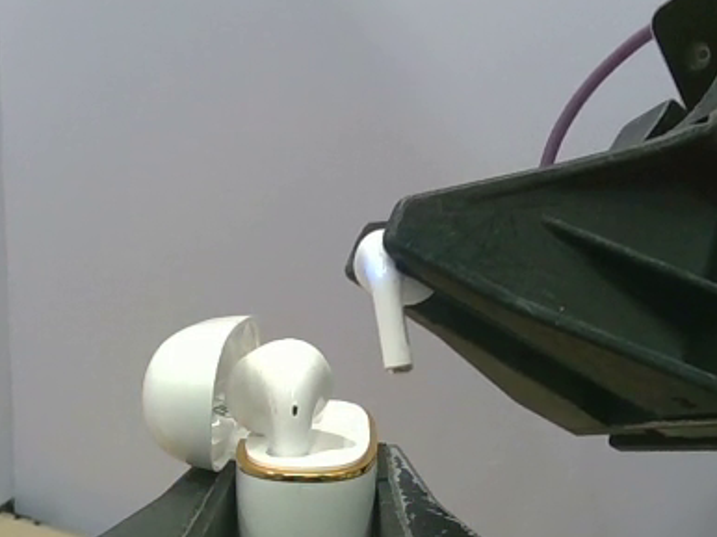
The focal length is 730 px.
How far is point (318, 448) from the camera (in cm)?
11.3
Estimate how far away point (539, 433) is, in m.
0.663
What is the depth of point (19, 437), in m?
0.881
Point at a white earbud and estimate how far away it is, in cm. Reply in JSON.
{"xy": [394, 292], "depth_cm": 14.3}
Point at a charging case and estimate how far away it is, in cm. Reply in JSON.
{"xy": [307, 506], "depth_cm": 10.7}
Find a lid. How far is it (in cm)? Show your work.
Location: (186, 419)
Endpoints: (184, 461), (208, 320)
Size in the image = sqrt((208 - 184)^2 + (461 - 320)^2) = 143 px
Real size ≈ 2.3 cm
Depth = focal length * real size / size in the image = 730 * 2.3 / 143 = 11.7 cm
